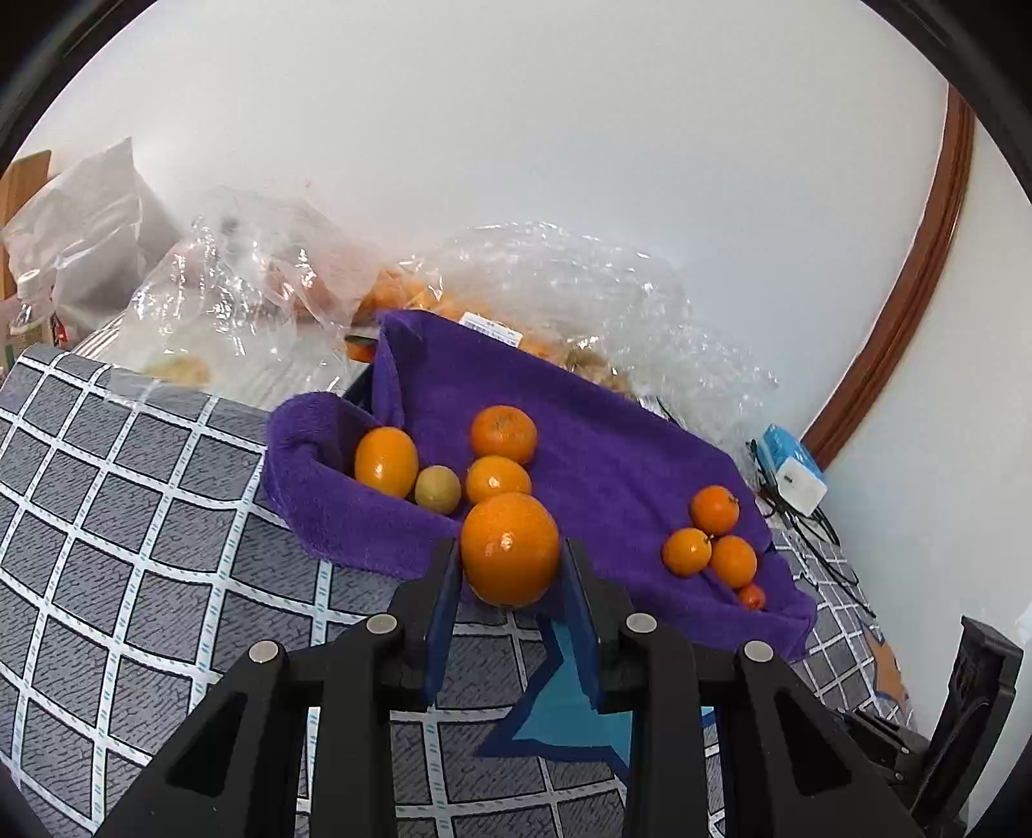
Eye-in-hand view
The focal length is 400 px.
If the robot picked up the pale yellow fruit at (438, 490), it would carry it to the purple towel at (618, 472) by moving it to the right in the frame.
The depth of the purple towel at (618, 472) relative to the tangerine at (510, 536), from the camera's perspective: farther.
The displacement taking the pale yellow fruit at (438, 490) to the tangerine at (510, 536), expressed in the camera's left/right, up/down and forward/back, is 3.4 centimeters to the right, 0.5 centimeters down and 7.3 centimeters back.
